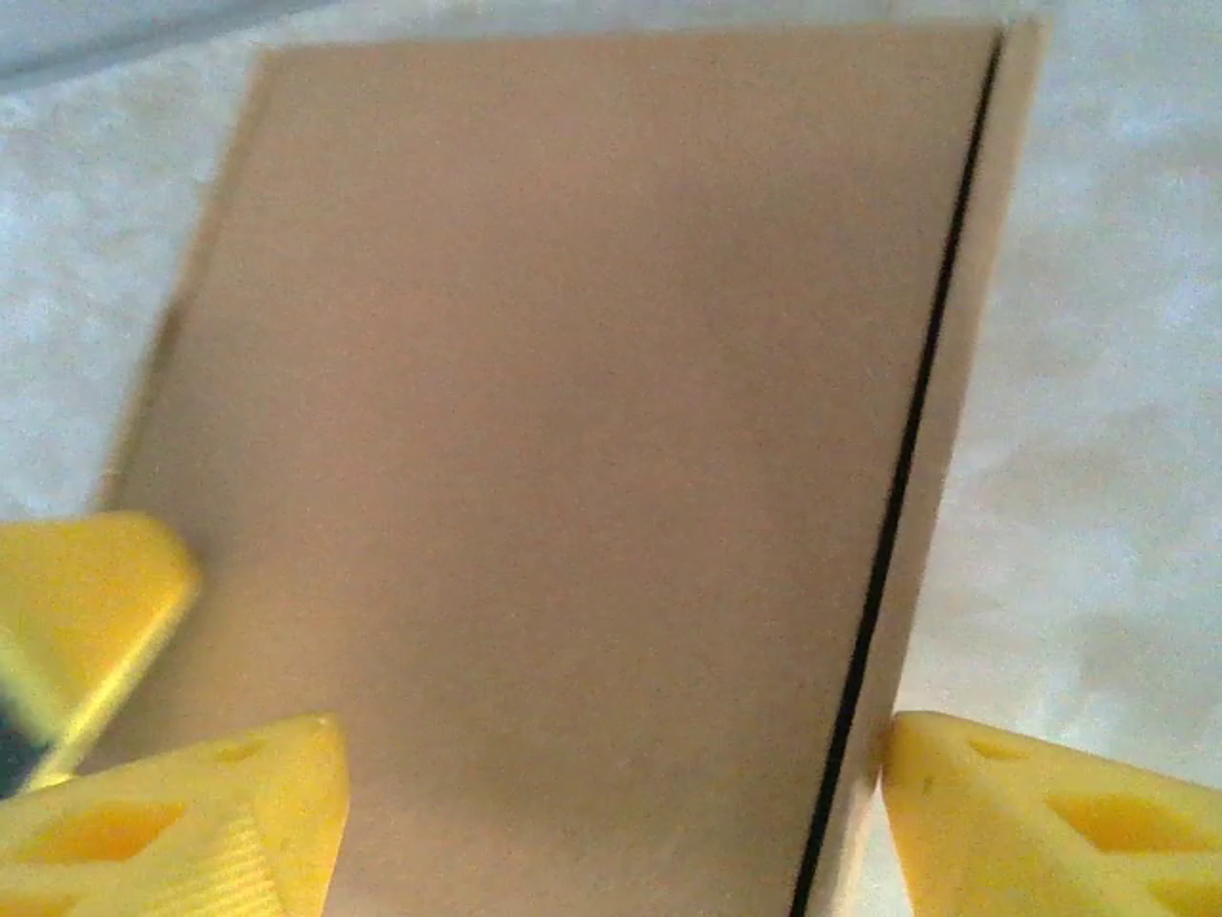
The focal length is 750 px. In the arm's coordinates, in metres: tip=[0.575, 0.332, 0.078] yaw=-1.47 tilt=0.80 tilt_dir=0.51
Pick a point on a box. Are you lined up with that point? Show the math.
Box: pixel (573, 421)
Where the gripper would land, going straight down: (639, 744)
Gap right in the picture: about -0.009 m
Gap up in the picture: about 0.047 m
Picture right, in the arm's axes = (cos(yaw), sin(yaw)) = (cos(-1.47), sin(-1.47)) = (0.101, -0.995)
Picture up, in the arm's axes = (-sin(yaw), cos(yaw)) = (0.995, 0.101)
Move = gap right * picture right + gap up * picture up = -0.009 * (0.101, -0.995) + 0.047 * (0.995, 0.101) = (0.046, 0.014) m
New position = tip + move = (0.575, 0.332) + (0.046, 0.014) = (0.621, 0.346) m
Distance to move = sqrt(0.046^2 + 0.014^2) = 0.048 m
Lined up (within 0.02 m)? 0.048 >= 0.02, so no
